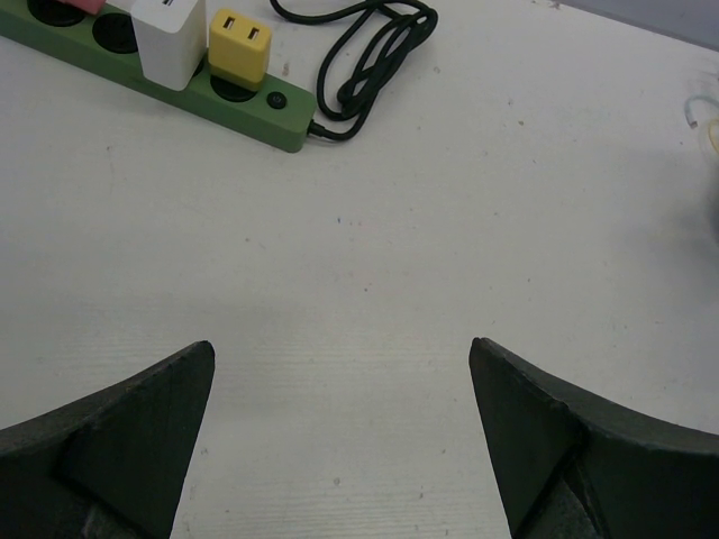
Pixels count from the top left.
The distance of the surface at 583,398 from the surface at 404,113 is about 38.3cm.
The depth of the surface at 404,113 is 42.8cm.
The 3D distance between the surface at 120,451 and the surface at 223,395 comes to 22.3cm.
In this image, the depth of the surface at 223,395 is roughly 30.1cm.
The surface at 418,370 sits 35.1cm from the camera.
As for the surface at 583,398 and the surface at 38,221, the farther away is the surface at 38,221.
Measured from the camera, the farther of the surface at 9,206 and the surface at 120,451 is the surface at 9,206.
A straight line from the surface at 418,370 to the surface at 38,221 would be 29.5cm long.
